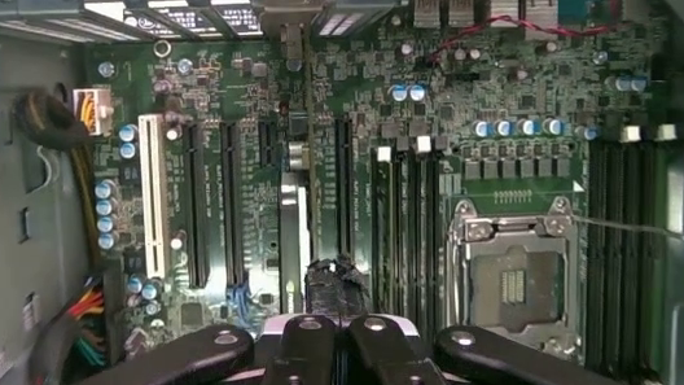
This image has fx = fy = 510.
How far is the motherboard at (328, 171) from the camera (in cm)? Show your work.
Actual span ~ 27.4 cm
Endpoints: (95, 171), (588, 171)
Apparent span = 588 - 95 = 493 px
Depth = focal length * actual span / apparent span = 510 * 27.4 / 493 = 28.3 cm
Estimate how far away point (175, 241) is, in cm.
27.3
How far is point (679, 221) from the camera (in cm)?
28.6
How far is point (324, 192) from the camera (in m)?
0.280
